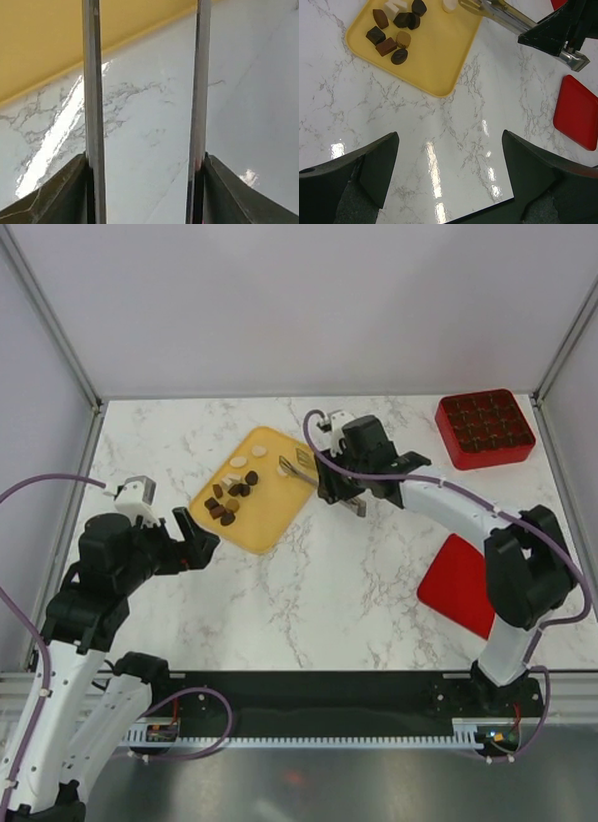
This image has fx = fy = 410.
What's the camera depth reading for the surface at [240, 120]?
Answer: 24.8 cm
depth of the yellow tray at [28, 16]
Answer: 26.4 cm
Is the surface at [56, 133] nearer than 50 cm to the camera or not? (Y/N)
Answer: Y
Work out how far the surface at [165, 192] is from the camera's viewpoint.
Answer: 26.0 cm
Checking: how far is the surface at [202, 101] from my camera right now?
Answer: 25.1 cm
Depth estimate for the surface at [5, 37], please.
Answer: 26.8 cm
How far does the surface at [139, 55] lie from the point of view of this shot?
Answer: 25.6 cm
Need depth of the surface at [125, 198] from the camera.
Answer: 26.4 cm
